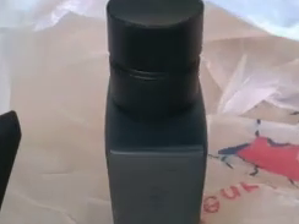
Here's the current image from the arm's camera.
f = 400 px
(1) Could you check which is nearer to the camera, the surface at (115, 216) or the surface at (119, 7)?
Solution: Pretty sure it's the surface at (119, 7).
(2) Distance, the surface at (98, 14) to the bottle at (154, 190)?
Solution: About 0.096 m, straight-line.
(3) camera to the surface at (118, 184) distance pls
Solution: Maybe 0.133 m.
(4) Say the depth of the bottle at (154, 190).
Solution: The camera is 0.134 m from the bottle at (154, 190).
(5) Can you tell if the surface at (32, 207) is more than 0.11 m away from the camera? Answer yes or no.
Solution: yes
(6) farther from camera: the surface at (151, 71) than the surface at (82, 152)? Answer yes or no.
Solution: no
